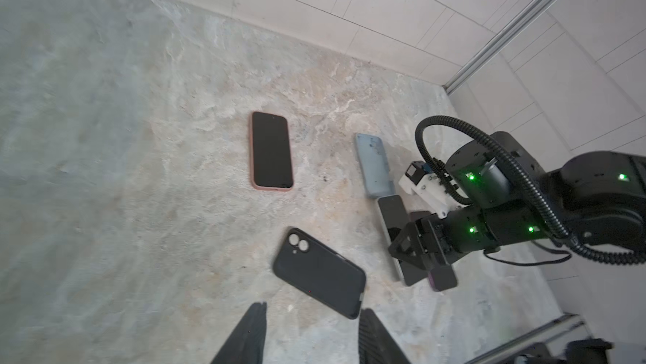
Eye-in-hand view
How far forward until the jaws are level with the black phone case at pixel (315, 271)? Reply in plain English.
8.4in from the fingertips.
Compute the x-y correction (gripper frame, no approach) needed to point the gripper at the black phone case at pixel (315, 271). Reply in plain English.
Shift 0.4in to the right and 8.1in down.
